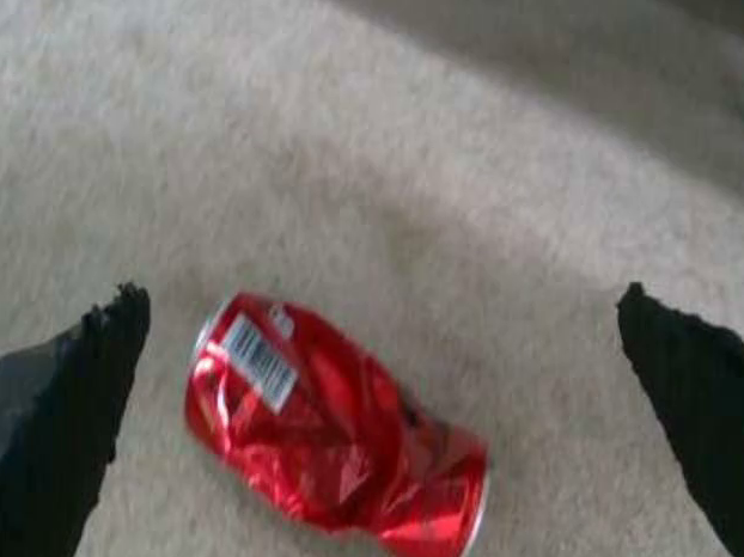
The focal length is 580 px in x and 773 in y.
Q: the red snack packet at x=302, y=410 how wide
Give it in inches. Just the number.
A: 3.0
